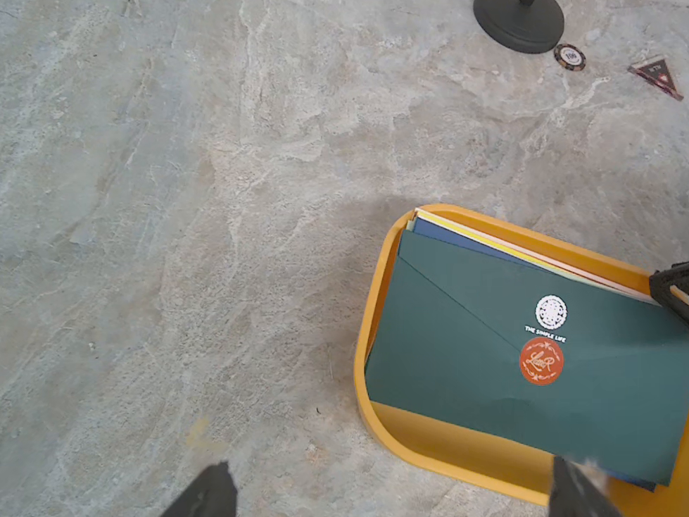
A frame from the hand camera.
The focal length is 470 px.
Gripper fingertips — closer to the dark green envelope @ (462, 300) or the storage box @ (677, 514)?
a. the storage box
b. the dark green envelope
b
